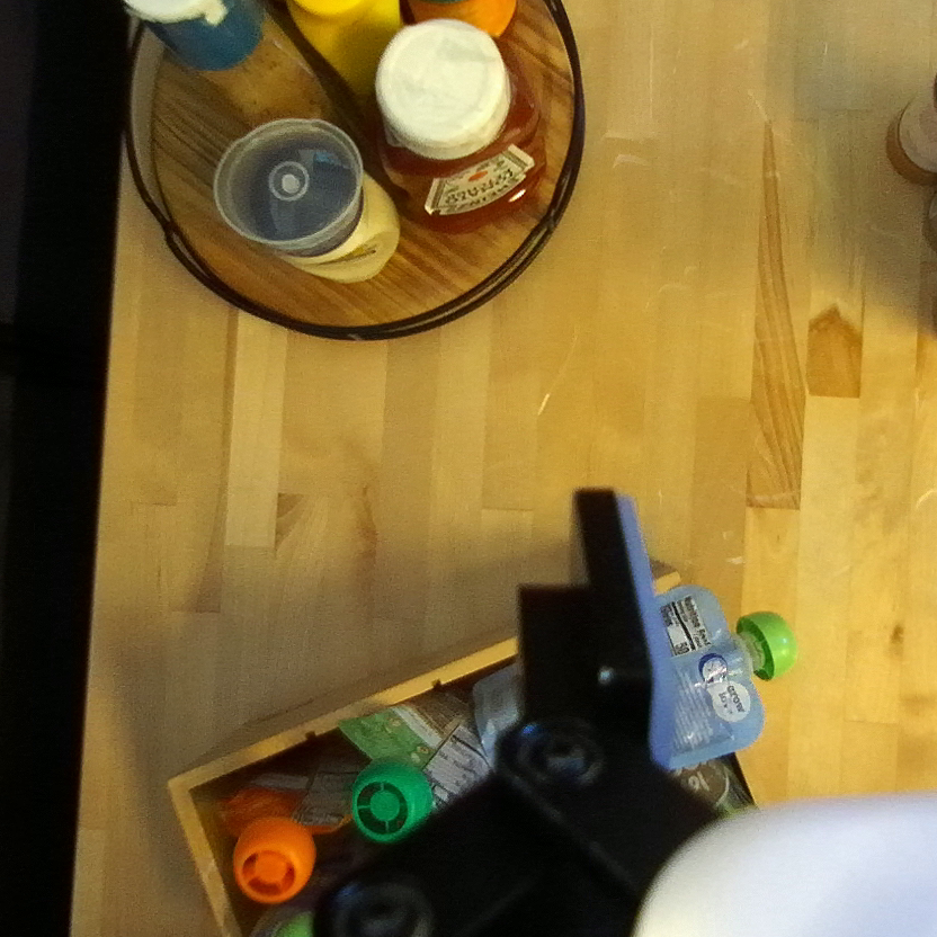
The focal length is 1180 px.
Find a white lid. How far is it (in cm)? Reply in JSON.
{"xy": [445, 73], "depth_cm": 46.8}
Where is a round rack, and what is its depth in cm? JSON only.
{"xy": [452, 268], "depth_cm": 62.4}
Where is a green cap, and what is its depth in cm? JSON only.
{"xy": [392, 792], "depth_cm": 48.4}
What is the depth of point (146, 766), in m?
0.66
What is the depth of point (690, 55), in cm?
63.9
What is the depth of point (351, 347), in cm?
65.2
